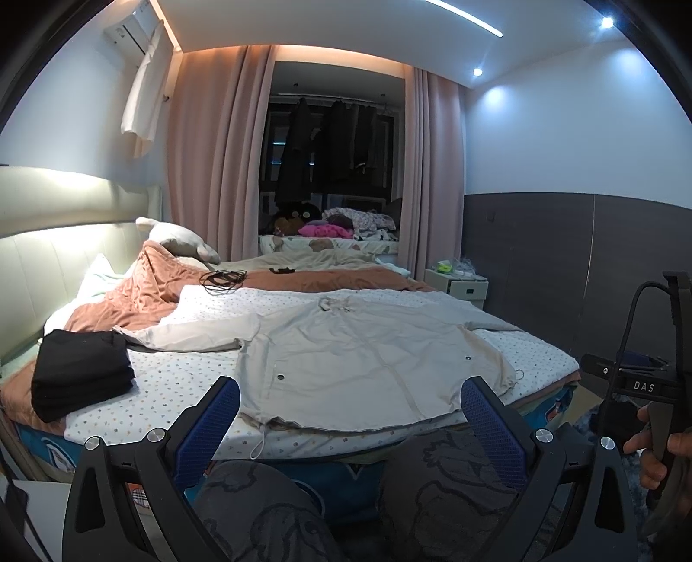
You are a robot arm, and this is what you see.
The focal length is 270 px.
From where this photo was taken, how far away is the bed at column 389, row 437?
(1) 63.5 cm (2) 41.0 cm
2
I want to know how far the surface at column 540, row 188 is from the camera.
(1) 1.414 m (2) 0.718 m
1
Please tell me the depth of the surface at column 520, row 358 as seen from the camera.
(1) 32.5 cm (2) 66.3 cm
2
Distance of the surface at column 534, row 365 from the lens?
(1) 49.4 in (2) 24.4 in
2
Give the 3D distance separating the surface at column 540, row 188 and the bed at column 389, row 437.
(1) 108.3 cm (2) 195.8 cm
2
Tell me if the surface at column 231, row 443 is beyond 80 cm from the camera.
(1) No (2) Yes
1
